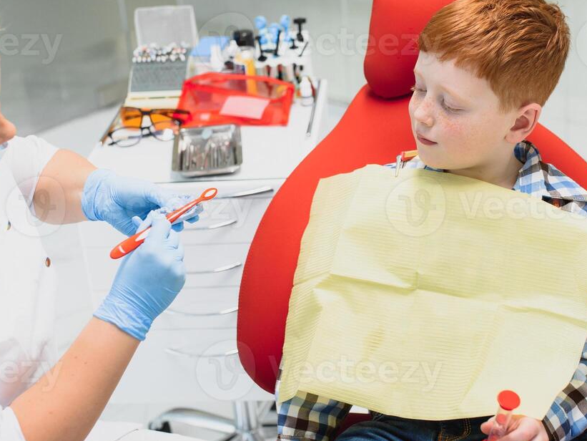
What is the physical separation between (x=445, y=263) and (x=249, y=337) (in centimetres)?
35

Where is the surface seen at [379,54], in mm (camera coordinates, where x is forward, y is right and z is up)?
(1489, 150, 291)

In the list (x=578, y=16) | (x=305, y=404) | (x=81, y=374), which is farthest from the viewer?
(x=578, y=16)

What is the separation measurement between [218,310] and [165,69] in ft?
2.40

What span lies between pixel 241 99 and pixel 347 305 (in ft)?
3.24

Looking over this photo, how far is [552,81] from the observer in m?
1.33

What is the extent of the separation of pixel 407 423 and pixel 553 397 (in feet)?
0.78

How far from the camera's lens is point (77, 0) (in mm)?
3667

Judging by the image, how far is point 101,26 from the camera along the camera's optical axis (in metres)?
3.81

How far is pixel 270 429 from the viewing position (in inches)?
86.3

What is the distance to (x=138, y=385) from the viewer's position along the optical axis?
205cm

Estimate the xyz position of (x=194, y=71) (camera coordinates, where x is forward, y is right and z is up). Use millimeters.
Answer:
(2360, -275, 415)

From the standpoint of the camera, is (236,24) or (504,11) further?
(236,24)

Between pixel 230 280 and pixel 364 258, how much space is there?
62cm

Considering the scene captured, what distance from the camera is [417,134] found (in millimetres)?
1326

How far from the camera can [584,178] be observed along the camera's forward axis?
144 centimetres

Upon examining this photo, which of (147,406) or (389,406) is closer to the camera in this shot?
(389,406)

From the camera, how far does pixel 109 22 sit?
3.84m

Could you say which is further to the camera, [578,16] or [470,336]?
[578,16]

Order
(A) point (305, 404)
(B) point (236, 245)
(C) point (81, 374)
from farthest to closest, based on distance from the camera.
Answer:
(B) point (236, 245), (A) point (305, 404), (C) point (81, 374)

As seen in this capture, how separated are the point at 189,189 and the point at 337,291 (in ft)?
1.94

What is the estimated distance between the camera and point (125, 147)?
2044mm

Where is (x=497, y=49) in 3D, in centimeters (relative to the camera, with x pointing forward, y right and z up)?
(126, 30, 25)
